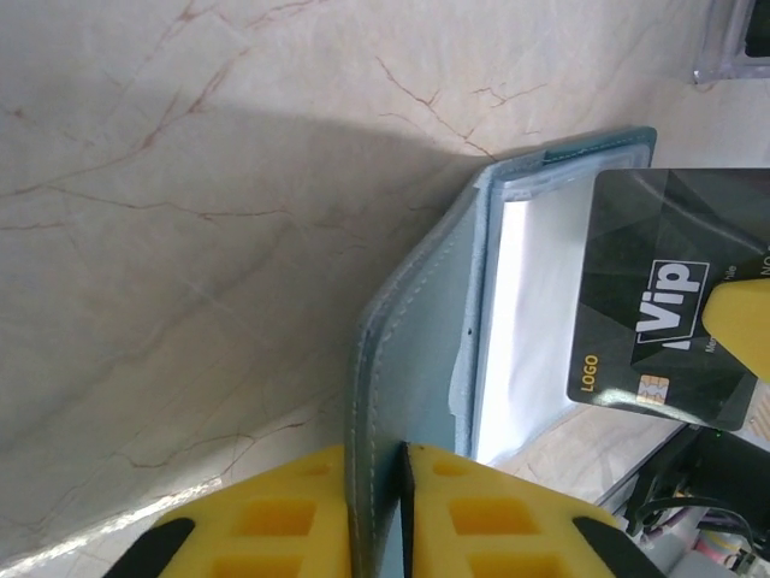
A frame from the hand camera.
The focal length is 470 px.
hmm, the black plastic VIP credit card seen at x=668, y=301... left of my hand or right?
Right.

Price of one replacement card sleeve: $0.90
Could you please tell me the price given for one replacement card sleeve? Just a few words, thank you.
$0.90 per sleeve

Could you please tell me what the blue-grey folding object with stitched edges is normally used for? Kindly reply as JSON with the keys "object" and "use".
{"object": "card holder", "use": "storing and carrying cards"}

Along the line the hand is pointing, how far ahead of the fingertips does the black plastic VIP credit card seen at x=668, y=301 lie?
6.3 cm.

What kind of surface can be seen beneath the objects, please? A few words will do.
A pale, marble-look surface with reddish-brown veins

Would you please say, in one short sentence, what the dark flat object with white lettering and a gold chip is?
It is a black VIP card.

